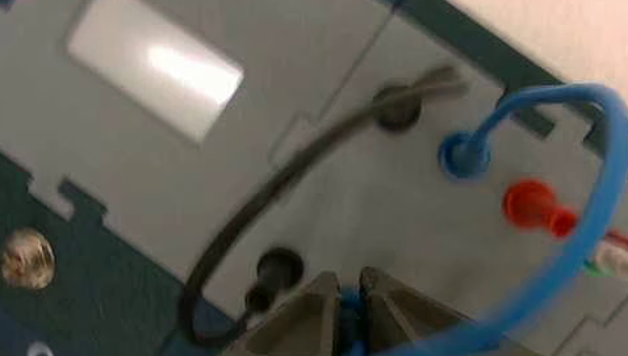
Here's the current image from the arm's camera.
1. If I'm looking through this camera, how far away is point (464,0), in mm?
148 millimetres
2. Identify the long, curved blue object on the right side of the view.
It is a flexible cable that arcs down towards the gripper.
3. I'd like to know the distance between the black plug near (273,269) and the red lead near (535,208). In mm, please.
74 millimetres
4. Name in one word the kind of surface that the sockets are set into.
Panel
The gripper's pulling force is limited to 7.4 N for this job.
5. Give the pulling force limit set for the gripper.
7.4 N
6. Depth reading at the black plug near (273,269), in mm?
160 millimetres
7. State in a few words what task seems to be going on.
Handling cables on a panel
